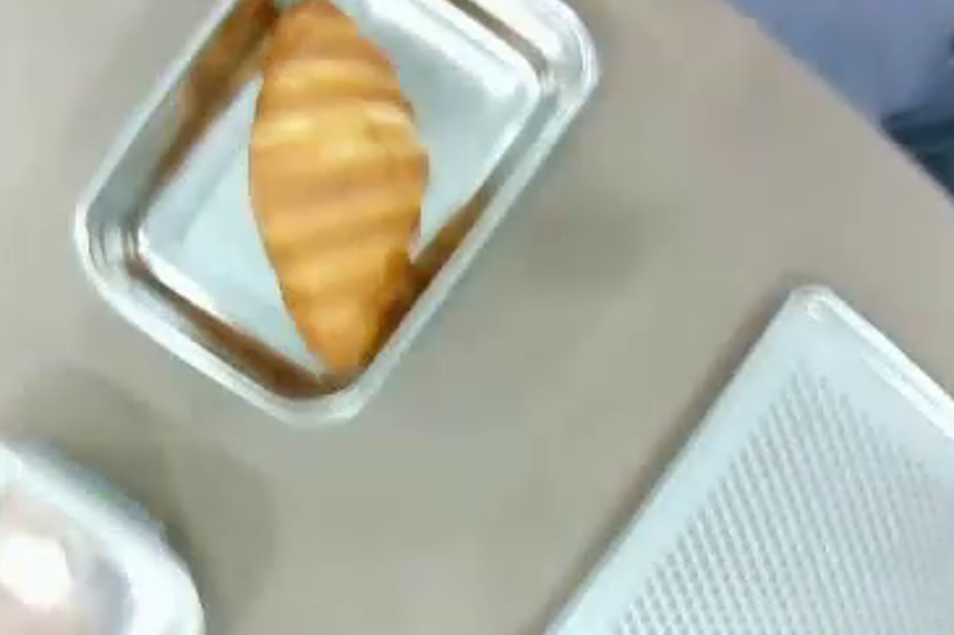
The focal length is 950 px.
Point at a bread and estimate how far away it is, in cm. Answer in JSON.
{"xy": [341, 171], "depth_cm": 33.4}
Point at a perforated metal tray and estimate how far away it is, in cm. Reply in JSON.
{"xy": [840, 539], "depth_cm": 42.3}
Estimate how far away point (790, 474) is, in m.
0.42
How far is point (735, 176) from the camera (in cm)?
39.5
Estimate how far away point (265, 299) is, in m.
0.38
